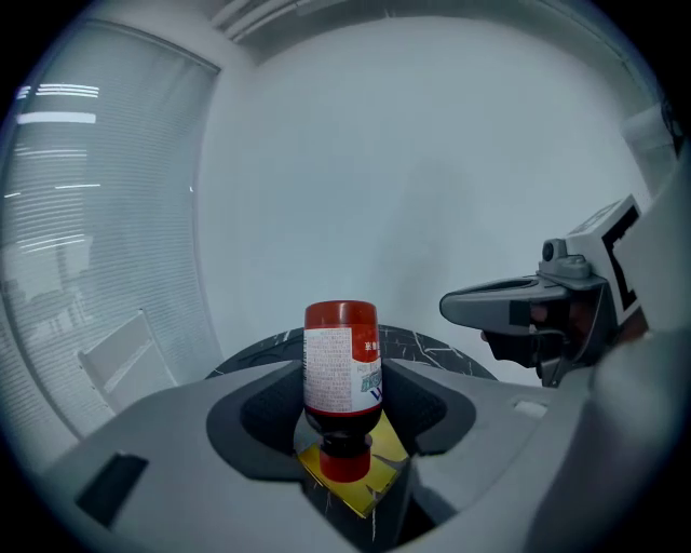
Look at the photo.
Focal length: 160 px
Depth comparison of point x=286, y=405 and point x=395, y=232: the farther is point x=395, y=232.
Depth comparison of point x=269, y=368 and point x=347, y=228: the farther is point x=347, y=228.
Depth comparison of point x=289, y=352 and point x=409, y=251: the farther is point x=409, y=251.
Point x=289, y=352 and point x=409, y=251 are 565 millimeters apart.
